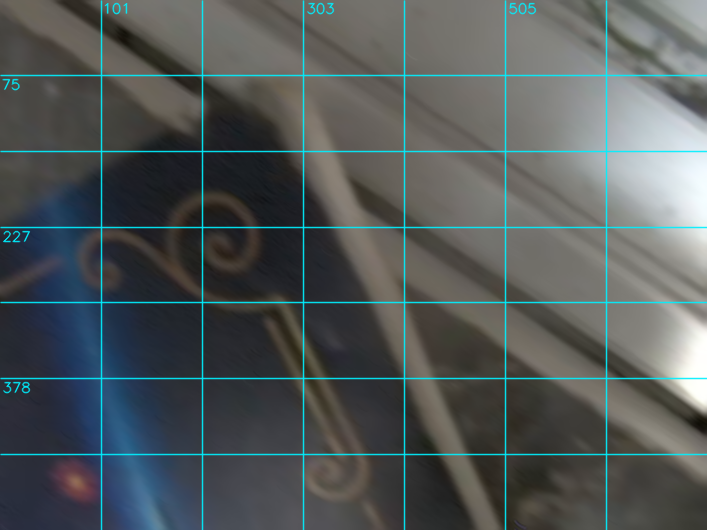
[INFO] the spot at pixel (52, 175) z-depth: 9 cm
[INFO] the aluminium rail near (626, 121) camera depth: 9 cm
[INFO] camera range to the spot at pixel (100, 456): 8 cm
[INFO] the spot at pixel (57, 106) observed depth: 9 cm
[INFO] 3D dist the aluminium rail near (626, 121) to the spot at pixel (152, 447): 7 cm
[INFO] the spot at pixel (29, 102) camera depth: 9 cm
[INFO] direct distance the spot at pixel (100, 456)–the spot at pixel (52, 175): 3 cm
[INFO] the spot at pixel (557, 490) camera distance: 9 cm
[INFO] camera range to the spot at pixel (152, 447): 8 cm
